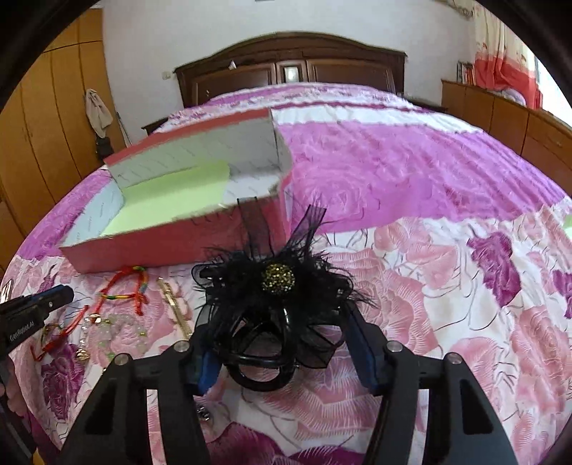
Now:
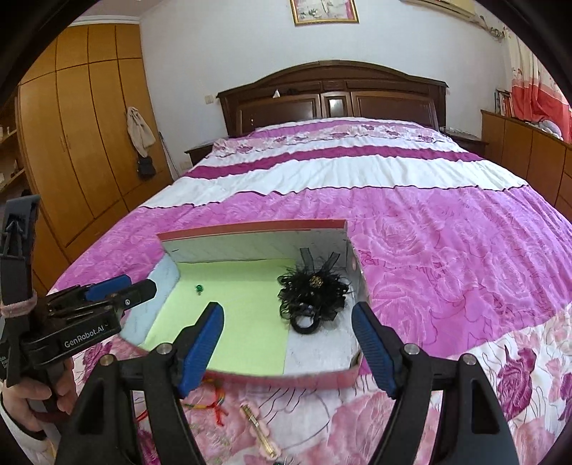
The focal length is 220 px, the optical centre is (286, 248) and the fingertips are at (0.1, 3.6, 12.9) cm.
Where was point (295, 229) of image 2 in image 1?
[225, 125]
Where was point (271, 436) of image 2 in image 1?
[190, 315]
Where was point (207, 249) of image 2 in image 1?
[148, 165]
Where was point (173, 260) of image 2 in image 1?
[119, 187]
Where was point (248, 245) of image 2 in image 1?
[184, 151]
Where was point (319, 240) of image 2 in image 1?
[247, 135]
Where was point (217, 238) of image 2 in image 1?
[156, 149]
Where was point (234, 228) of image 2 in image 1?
[170, 136]
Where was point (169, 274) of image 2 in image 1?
[114, 198]
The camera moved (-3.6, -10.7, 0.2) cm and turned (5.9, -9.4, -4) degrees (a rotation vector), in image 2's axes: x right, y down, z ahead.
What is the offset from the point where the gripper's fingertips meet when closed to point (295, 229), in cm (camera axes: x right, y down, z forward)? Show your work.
Match in image 1: (225, 125)
Lens distortion: too large to triangulate
Depth ≈ 25.1 cm
Right of the camera = (x - centre x) · depth / focal length = (295 - 286) · 25.1 / 220 = 1.0 cm
Down from the camera = (y - centre y) · depth / focal length = (229 - 248) · 25.1 / 220 = -2.2 cm
From the fingertips = (right, down, depth) - fingertips = (1.0, -2.2, 25.1) - (0.1, 3.6, 12.9) = (0.9, -5.8, 12.2) cm
Between the fingers? no
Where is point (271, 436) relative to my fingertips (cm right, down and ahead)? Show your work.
Match in image 1: (190, 315)
Lens distortion: too large to triangulate
Depth ≈ 14.1 cm
Right of the camera ≈ -1.3 cm
Down from the camera ≈ 16.6 cm
From the fingertips = (right, down, depth) - fingertips = (-1.3, 16.6, 14.1) - (0.1, 3.6, 12.9) = (-1.4, 13.0, 1.2) cm
Between the fingers? no
